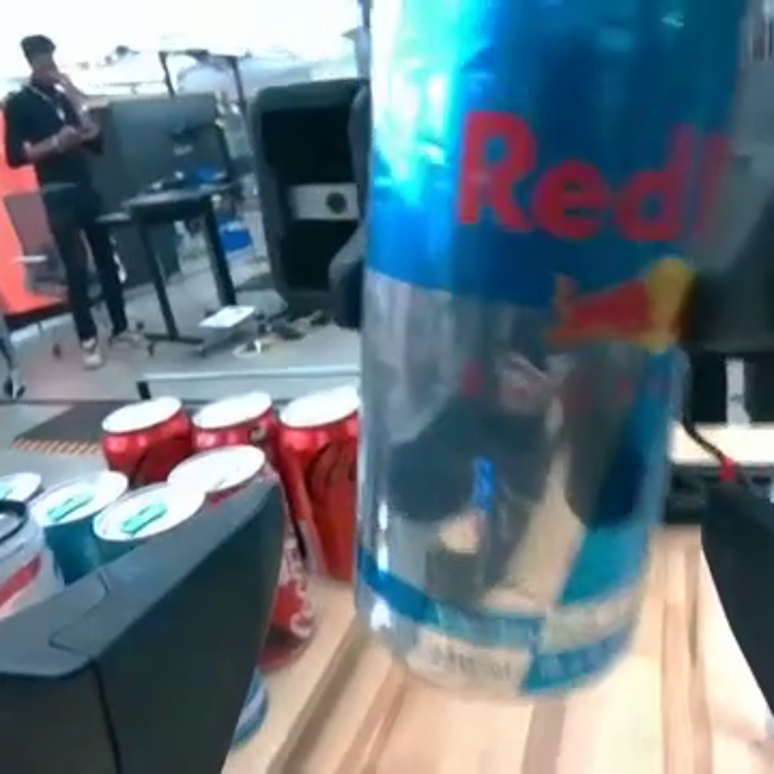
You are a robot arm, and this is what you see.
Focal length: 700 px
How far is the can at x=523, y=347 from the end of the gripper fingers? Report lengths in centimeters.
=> 3.3 centimeters.
